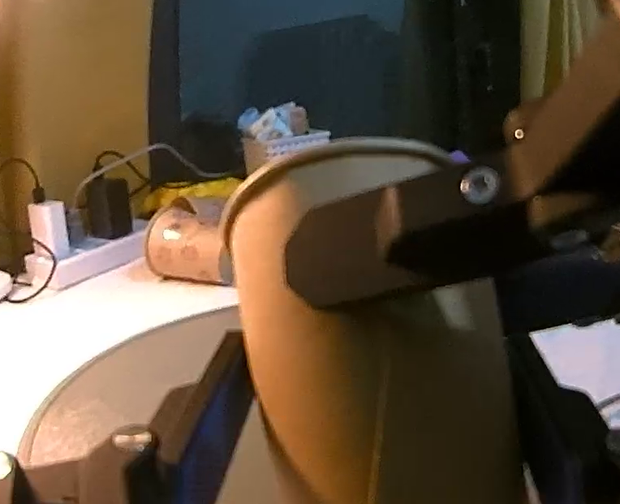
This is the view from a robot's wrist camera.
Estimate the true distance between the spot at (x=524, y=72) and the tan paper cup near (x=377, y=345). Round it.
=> 122 centimeters
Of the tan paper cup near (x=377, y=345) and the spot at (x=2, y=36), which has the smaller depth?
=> The tan paper cup near (x=377, y=345)
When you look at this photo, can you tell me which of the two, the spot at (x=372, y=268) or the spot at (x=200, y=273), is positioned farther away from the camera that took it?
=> The spot at (x=200, y=273)
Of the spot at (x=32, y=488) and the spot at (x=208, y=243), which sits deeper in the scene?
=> The spot at (x=208, y=243)
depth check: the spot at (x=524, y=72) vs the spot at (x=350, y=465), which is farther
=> The spot at (x=524, y=72)
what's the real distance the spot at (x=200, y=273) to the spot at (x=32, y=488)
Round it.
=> 40 centimeters
